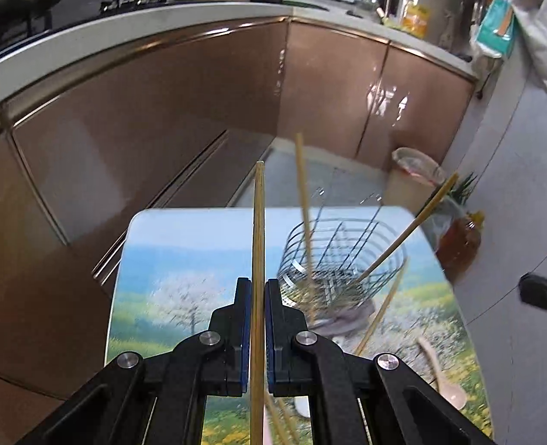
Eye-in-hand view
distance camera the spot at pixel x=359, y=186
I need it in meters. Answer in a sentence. The spot at pixel x=359, y=186 lies at roughly 1.359 meters from the camera.
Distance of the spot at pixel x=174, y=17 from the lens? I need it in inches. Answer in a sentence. Relative to the camera, the spot at pixel x=174, y=17 sits at a depth of 13.2 inches.
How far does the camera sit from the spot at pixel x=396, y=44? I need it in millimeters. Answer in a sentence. The camera is separated from the spot at pixel x=396, y=44 by 859 millimeters.
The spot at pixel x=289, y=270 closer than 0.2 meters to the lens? no
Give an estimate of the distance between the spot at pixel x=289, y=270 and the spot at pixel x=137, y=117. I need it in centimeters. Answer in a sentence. The spot at pixel x=137, y=117 lies at a distance from the spot at pixel x=289, y=270 of about 36.1 centimeters.
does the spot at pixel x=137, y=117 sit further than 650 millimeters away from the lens no
